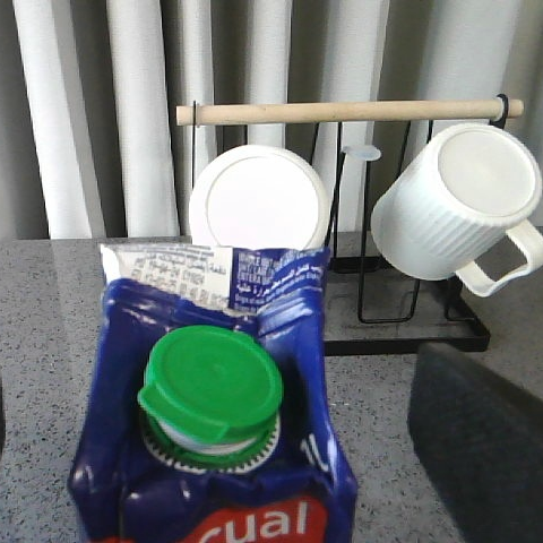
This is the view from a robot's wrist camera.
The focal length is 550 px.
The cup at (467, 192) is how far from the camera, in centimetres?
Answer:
The cup at (467, 192) sits about 33.9 cm away.
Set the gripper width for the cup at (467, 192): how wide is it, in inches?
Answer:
Something like 3.9 in.
